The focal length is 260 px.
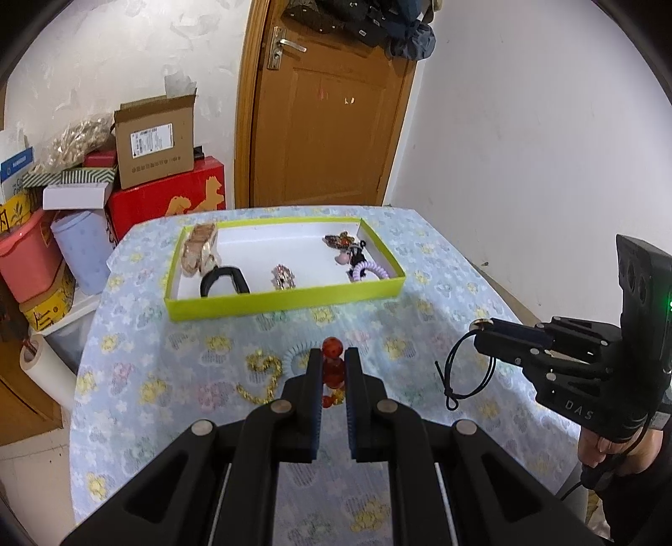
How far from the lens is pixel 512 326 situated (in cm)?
15.2

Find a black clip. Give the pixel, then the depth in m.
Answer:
[223, 279], 0.292 m

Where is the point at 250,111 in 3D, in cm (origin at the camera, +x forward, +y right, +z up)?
(73.3, -29.0, 62.8)

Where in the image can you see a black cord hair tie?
(460,372)

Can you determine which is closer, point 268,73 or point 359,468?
point 359,468

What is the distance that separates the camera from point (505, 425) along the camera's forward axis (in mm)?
188

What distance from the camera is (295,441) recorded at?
0.205 feet

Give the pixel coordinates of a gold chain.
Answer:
[278,369]

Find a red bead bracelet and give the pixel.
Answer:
(333,372)

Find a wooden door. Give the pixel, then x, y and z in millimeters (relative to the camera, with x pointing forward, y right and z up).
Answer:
(328, 126), at (952, -17, 688)

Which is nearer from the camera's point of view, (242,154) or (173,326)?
(173,326)

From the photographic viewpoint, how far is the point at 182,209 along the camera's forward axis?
0.684 m

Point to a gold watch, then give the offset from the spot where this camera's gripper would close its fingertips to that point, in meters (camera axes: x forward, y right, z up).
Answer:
(200, 250), offset (0.127, -0.146, 0.075)

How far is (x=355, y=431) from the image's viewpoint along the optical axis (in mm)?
67

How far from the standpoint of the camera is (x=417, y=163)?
1.285 metres

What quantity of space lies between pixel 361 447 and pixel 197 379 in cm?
19.0

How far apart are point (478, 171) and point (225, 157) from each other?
1.118 meters

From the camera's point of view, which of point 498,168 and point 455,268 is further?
point 498,168

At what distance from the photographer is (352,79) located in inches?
33.18

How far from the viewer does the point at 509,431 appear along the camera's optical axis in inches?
7.19

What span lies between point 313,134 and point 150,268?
0.910 meters

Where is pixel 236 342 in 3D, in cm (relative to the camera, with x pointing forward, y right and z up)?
(23.4, -9.2, -5.4)

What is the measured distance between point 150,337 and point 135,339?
19 mm
